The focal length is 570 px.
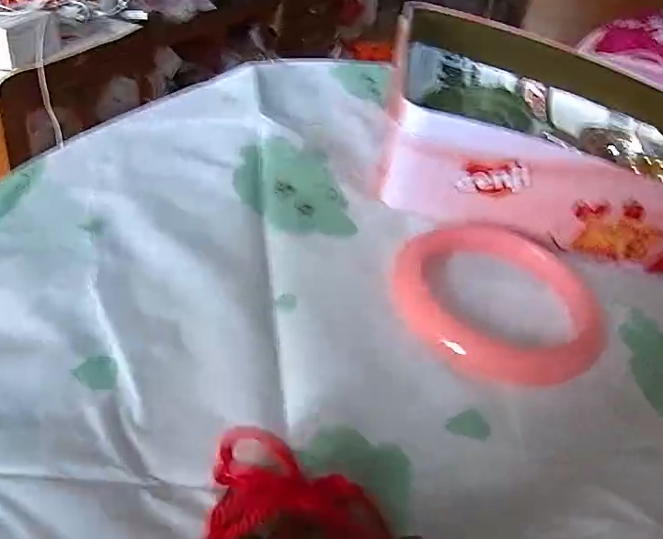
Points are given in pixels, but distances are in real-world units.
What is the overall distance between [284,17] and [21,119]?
3.192 ft

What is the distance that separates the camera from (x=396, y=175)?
22.2 cm

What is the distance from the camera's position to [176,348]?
15.3 cm

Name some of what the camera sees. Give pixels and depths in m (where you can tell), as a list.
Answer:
- pink bangle (411, 292)
- open pink tin (550, 205): 0.217 m
- cluttered wooden cabinet (99, 49): 0.994 m
- red cord (309, 510)

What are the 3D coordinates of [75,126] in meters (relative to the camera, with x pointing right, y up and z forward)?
(-0.513, 0.319, 1.059)

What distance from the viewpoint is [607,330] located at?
19.5 centimetres

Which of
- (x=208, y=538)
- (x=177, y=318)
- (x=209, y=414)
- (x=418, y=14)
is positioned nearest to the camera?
(x=208, y=538)

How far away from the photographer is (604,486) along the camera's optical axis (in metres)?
0.140

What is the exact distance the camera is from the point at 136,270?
17.2cm

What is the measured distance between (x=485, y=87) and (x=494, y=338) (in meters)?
0.161

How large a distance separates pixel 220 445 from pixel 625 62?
1050mm

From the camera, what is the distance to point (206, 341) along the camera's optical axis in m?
0.157

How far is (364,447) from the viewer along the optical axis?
139 mm

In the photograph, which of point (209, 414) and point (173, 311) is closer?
point (209, 414)

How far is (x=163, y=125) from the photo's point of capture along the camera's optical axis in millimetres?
248

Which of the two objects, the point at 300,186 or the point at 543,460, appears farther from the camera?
the point at 300,186

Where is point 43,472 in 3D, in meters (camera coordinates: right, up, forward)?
(-0.068, -0.044, 0.113)

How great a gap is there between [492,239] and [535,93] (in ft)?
0.540
